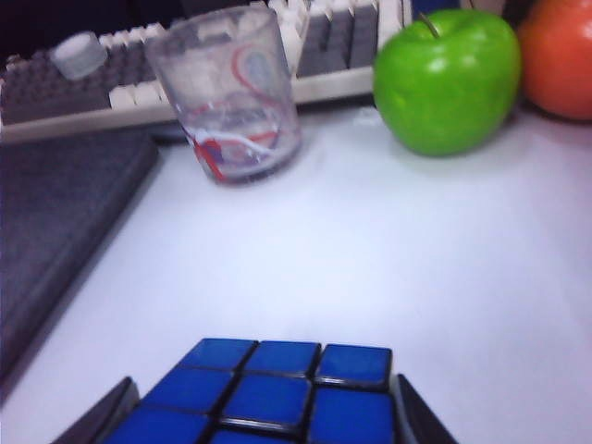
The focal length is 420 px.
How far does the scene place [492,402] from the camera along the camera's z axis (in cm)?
14.6

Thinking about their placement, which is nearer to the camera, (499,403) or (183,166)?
(499,403)

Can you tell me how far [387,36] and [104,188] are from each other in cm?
22.8

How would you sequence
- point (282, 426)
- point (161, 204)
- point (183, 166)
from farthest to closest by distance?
point (183, 166), point (161, 204), point (282, 426)

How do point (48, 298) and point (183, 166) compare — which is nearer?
point (48, 298)

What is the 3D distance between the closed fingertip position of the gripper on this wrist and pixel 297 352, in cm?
2.0

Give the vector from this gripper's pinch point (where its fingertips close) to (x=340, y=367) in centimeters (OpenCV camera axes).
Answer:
(1.9, 0.0, 1.1)

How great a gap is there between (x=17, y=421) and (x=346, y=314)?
0.15m

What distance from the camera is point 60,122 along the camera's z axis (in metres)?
0.36

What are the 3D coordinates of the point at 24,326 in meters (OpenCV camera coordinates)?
(-0.137, 0.052, 0.208)

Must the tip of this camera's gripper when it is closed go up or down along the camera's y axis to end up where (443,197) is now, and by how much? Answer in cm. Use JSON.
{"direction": "up", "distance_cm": 5.0}

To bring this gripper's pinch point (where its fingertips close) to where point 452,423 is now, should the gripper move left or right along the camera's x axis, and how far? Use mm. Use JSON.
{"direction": "right", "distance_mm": 60}

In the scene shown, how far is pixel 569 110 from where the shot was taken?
23.1cm

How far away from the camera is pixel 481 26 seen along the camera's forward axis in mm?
224

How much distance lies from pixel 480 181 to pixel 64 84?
365 mm

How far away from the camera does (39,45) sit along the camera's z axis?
500 mm

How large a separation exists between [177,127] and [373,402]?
0.30 meters

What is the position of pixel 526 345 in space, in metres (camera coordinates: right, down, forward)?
(0.085, 0.047, 0.159)

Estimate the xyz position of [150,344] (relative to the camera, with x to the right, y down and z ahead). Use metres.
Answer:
(-0.071, 0.058, 0.198)

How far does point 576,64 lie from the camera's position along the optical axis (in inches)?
8.45

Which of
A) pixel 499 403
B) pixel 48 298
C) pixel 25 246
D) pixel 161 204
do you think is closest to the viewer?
pixel 499 403

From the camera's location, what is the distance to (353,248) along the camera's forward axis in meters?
0.22

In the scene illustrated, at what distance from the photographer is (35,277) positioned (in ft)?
0.74

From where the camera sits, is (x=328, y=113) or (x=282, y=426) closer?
(x=282, y=426)

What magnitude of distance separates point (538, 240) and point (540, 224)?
0.035ft

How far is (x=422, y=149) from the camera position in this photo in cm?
24.6

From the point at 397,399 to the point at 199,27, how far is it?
267mm
